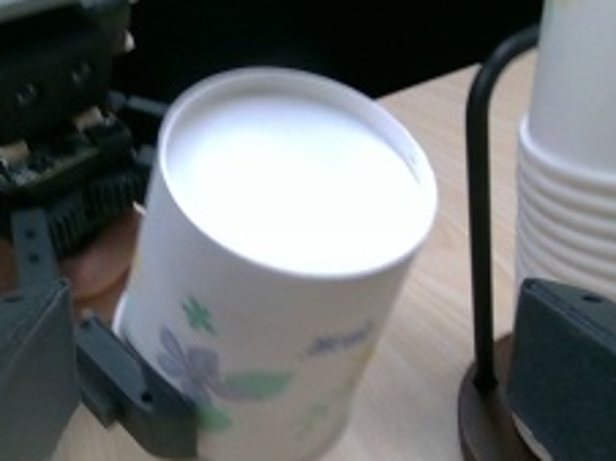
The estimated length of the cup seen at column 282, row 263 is 3.0 in.
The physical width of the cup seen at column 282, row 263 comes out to 2.0 in.
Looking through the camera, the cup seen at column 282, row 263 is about 4.0 in away.
